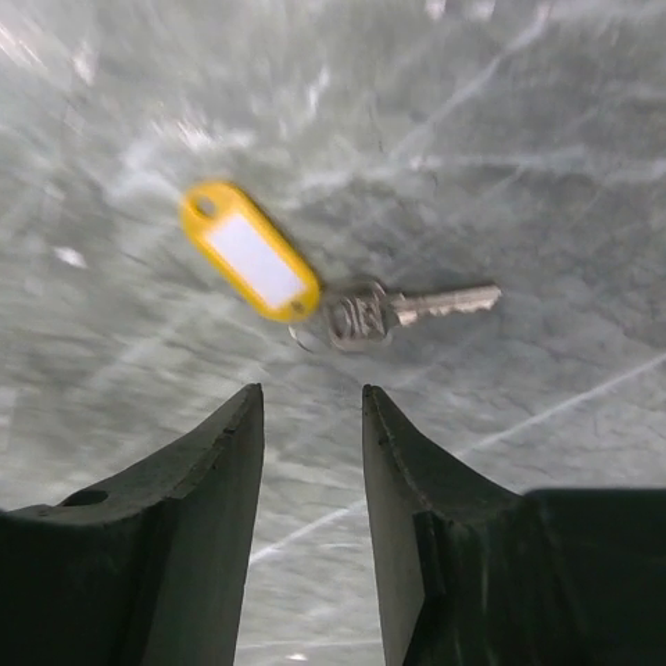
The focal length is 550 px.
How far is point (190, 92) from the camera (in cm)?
13.5
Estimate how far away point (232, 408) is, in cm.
12.5
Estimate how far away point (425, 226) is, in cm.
15.1
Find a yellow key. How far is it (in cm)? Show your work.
Pixel: (225, 225)
Opposite edges: (190, 189), (309, 314)
Size in pixels = sqrt((309 - 190)^2 + (314 - 189)^2) = 173 px
Physical size ≈ 5.0 cm
Depth = focal length * physical size / size in pixels = 550 * 5.0 / 173 = 15.9 cm
